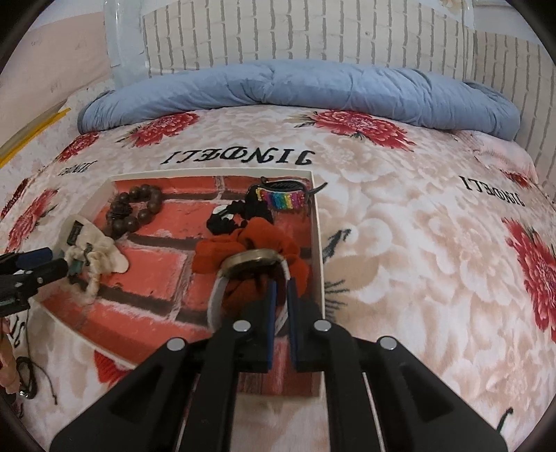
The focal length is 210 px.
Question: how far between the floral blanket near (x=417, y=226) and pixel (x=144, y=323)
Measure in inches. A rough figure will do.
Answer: 12

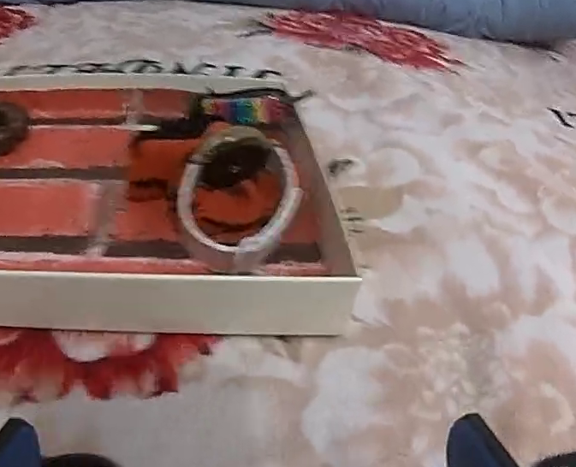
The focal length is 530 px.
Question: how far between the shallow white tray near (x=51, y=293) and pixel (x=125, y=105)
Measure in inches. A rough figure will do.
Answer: 9

